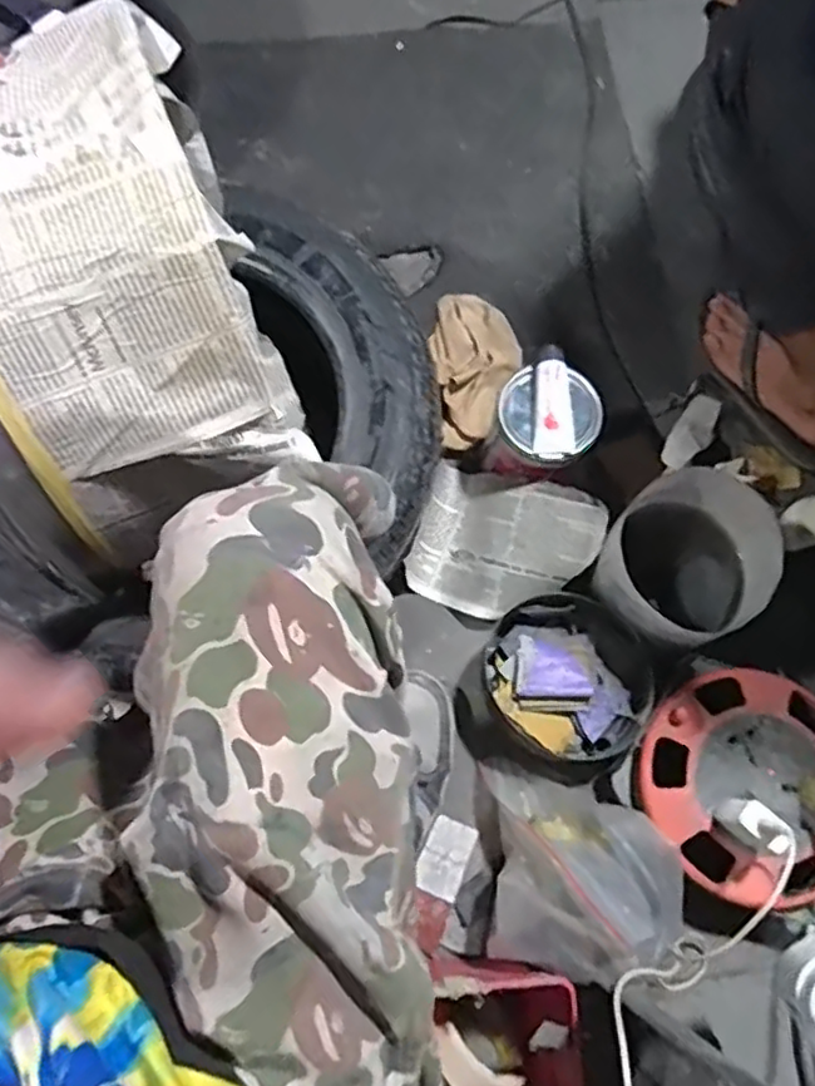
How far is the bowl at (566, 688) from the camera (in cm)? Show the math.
Edges: (456, 688), (655, 688)
True span ≈ 19.5 cm
Apparent span = 655 − 456 = 199 px
Focal length ≈ 750 px
Depth = focal length × true span ÷ apparent span = 750 × 19.5 ÷ 199 = 73.5 cm
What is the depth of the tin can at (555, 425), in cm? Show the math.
Edges: (495, 418), (604, 418)
True span ≈ 11.2 cm
Apparent span = 604 − 495 = 109 px
Depth = focal length × true span ÷ apparent span = 750 × 11.2 ÷ 109 = 77.1 cm
